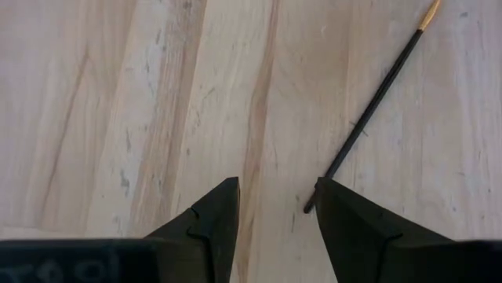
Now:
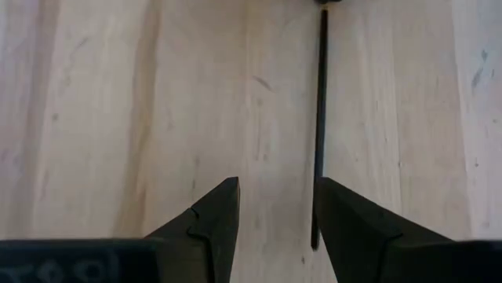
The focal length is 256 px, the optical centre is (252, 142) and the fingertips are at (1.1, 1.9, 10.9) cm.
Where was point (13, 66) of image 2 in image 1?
[162, 110]
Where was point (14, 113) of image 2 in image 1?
[160, 147]
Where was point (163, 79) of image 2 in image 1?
[272, 122]
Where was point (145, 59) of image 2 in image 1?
[258, 105]
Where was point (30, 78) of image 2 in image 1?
[173, 119]
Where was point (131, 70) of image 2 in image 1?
[247, 114]
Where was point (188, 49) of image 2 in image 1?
[294, 97]
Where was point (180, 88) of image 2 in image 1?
[286, 130]
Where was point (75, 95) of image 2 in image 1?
[203, 134]
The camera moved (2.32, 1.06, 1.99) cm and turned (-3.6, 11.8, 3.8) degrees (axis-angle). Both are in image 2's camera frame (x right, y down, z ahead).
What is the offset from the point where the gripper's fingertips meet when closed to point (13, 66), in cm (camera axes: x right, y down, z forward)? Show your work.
Match in image 1: (162, 110)
Lens distortion: small
Corrected for the turn = (162, 110) rotated by (3.6, -11.8, -3.8) degrees = (93, 98)
Parallax in x = 93 - 13 = 80 px
Pixels from centre = 93 - 252 = -159 px
Depth = (focal length * move right - pixels from centre * move ahead) / parallax = (256 * 2.32 - (-159) * 1.99) / 80 = (593.92 - (-316.41)) / 80 = 910.33 / 80 = 11.4 cm
Right of the camera: about -10.8 cm
Down from the camera: about -3.4 cm
Offset = (right, down, depth) - fingertips = (-10.8, -3.4, 11.4) - (1.1, 1.9, 10.9) = (-11.9, -5.3, 0.5) cm
Between the fingers? no
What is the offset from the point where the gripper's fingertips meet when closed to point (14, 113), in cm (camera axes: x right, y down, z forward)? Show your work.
Match in image 1: (160, 147)
Lens distortion: small
Corrected for the turn = (160, 147) rotated by (3.6, -11.8, -3.8) degrees = (95, 139)
Parallax in x = 95 - 14 = 81 px
Pixels from centre = 95 - 252 = -157 px
Depth = (focal length * move right - pixels from centre * move ahead) / parallax = (256 * 2.32 - (-157) * 1.99) / 81 = (593.92 - (-312.43)) / 81 = 906.35 / 81 = 11.2 cm
Right of the camera: about -10.6 cm
Down from the camera: about -1.3 cm
Offset = (right, down, depth) - fingertips = (-10.6, -1.3, 11.2) - (1.1, 1.9, 10.9) = (-11.7, -3.2, 0.3) cm
Between the fingers? no
